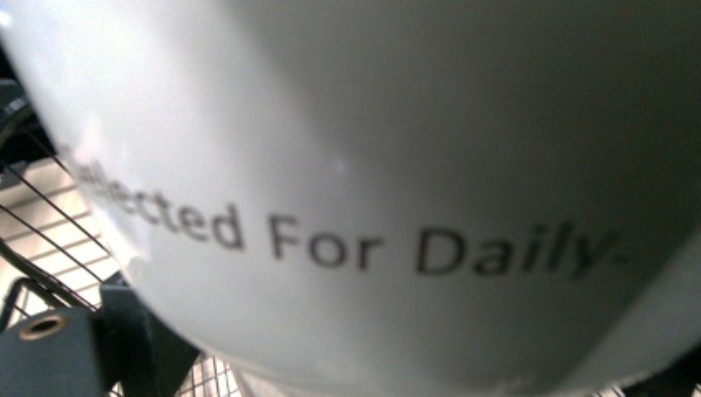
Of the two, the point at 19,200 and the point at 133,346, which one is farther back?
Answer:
the point at 19,200
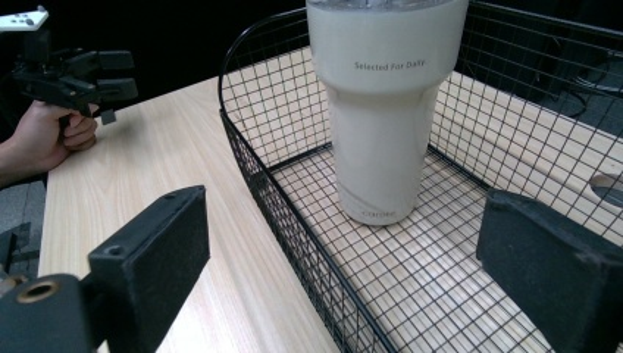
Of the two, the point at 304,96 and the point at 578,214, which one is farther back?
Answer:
the point at 304,96
